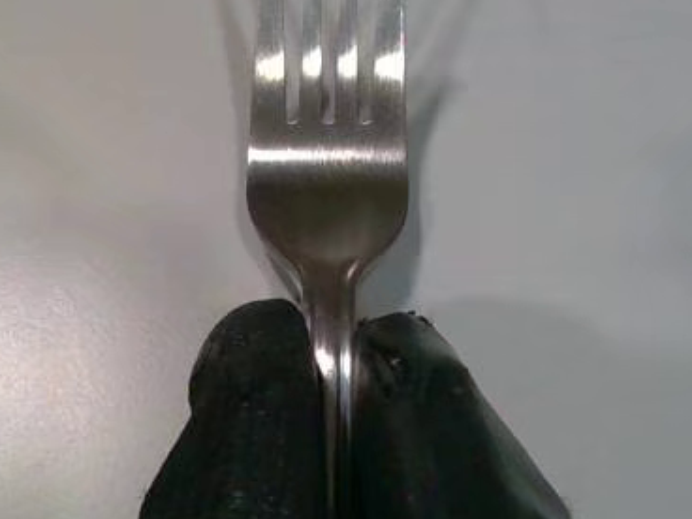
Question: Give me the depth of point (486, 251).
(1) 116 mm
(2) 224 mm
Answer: 1

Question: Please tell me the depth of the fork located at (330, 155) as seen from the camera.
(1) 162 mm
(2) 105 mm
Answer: 2

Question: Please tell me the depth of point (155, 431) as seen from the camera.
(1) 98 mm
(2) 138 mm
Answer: 1

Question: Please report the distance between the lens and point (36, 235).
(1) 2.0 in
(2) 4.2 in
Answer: 2

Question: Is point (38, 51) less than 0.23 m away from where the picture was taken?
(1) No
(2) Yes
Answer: 2

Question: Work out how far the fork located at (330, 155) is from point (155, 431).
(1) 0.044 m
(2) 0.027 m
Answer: 1

